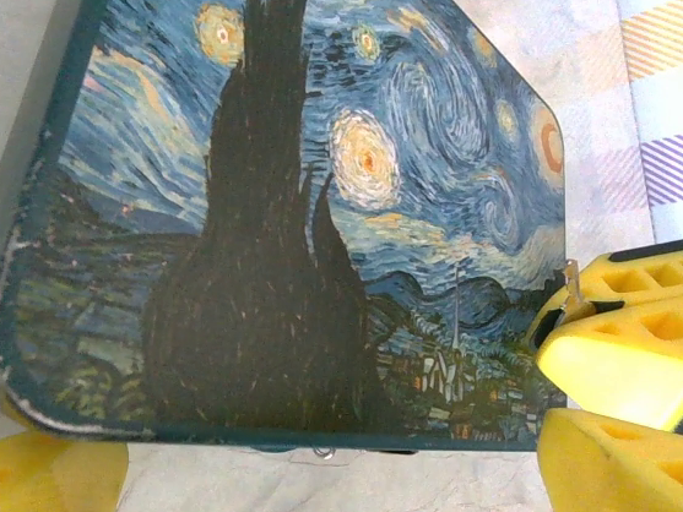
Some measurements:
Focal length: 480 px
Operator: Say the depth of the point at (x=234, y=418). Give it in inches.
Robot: About 3.0 in from the camera.
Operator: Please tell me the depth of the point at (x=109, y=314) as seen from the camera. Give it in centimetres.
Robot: It's about 6.5 cm away.
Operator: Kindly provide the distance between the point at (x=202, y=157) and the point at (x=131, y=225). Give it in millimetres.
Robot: 17 mm or so.
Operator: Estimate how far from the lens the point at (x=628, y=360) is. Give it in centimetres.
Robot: That's 12.4 cm.
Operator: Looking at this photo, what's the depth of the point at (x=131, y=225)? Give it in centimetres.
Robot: Its depth is about 6.9 cm.
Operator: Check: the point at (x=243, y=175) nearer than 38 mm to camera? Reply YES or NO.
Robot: NO
